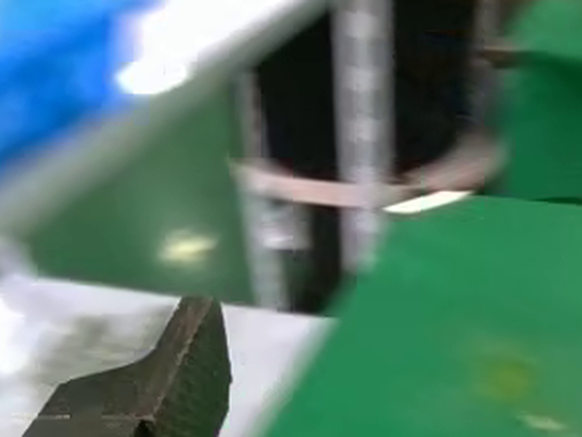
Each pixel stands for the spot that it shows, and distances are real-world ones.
distance from the point at x=511, y=392 to the point at x=282, y=434 is roughly 16.7 cm
The point at x=214, y=372 sits 15.1 cm from the camera.
The distance from the point at x=130, y=322 to the point at x=152, y=274 is 143.2 cm.
As far as I can tell, the point at x=531, y=72 is 127.2 cm from the camera.
In the real scene, the point at x=214, y=372 and the point at x=509, y=206 are separated by 72.3 cm, point to point.
